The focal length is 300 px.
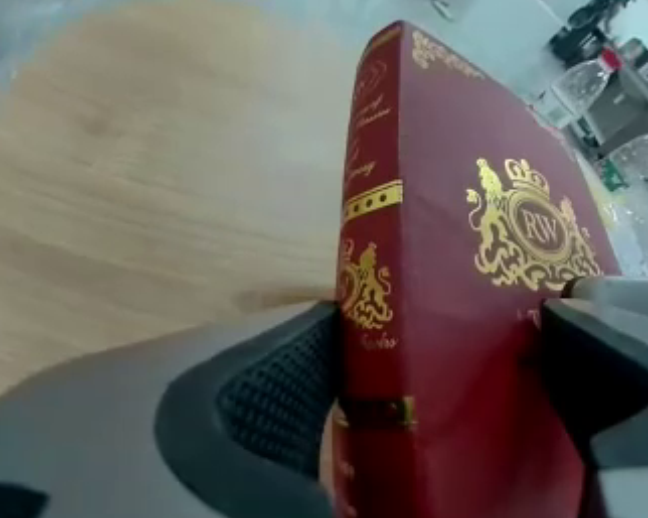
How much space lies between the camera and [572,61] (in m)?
2.90

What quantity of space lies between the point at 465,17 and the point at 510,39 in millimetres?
470

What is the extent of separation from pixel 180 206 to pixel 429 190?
18.4cm

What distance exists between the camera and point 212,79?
253 mm

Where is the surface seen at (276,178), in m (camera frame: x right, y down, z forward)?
(-0.039, -0.062, 0.248)

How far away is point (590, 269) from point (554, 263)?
0.03 m

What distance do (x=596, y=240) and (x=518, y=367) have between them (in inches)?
3.20

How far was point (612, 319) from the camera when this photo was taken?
0.05m

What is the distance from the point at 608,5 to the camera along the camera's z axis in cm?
190.8

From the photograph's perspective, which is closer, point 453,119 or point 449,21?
point 453,119

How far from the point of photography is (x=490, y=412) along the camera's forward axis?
0.08 meters

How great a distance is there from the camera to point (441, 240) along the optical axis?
83 mm

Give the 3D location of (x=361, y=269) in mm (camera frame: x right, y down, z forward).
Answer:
(10, 3, 87)

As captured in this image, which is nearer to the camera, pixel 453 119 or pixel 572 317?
pixel 572 317

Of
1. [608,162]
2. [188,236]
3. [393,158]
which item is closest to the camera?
[393,158]

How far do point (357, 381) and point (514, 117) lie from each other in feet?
0.40

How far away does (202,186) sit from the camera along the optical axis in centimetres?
22.5

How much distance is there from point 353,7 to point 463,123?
1.62 meters

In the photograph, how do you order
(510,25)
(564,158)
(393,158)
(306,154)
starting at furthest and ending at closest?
(510,25)
(306,154)
(564,158)
(393,158)

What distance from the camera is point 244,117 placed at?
0.833ft

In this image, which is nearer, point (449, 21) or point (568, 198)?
point (568, 198)

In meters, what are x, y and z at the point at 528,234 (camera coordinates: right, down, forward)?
(0.072, -0.005, 0.094)

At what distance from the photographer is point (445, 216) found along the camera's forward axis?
86 mm
